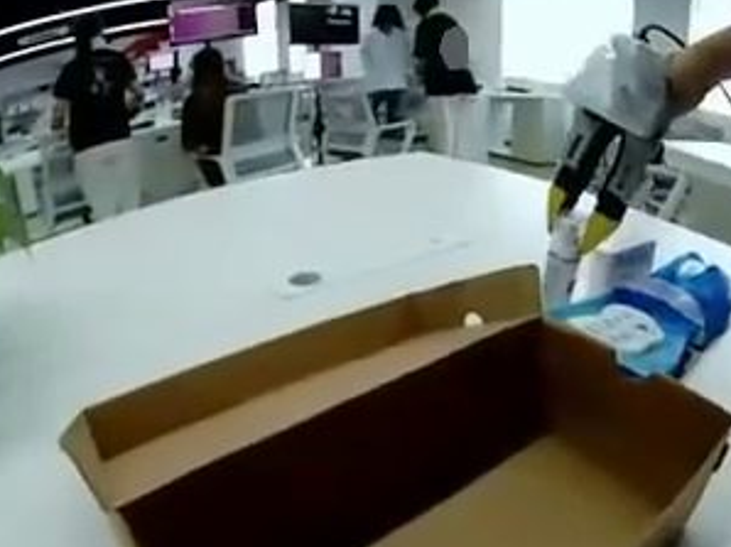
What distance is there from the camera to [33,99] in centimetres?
510.7

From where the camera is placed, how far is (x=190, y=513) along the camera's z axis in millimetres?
211

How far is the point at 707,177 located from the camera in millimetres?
1904

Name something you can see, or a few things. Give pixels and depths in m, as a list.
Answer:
- open cardboard shoe box [408, 521]: 0.284 m

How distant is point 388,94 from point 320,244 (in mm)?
3011

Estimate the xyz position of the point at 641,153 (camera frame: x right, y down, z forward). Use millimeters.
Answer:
(226, -112, 386)

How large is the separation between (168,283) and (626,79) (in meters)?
0.562

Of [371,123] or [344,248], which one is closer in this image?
[344,248]

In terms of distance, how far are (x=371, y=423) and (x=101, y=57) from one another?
9.376 ft

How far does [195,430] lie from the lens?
337 millimetres

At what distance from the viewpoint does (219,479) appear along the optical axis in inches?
8.62

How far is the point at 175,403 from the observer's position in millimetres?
354

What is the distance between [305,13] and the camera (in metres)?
3.633

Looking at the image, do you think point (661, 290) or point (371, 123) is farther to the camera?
point (371, 123)

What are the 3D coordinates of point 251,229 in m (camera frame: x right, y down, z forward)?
(-0.181, -0.075, 0.821)

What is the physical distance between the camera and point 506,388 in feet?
1.086

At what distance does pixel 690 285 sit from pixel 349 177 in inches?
30.53

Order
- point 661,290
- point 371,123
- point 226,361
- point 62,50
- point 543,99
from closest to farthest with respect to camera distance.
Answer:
1. point 226,361
2. point 661,290
3. point 371,123
4. point 543,99
5. point 62,50
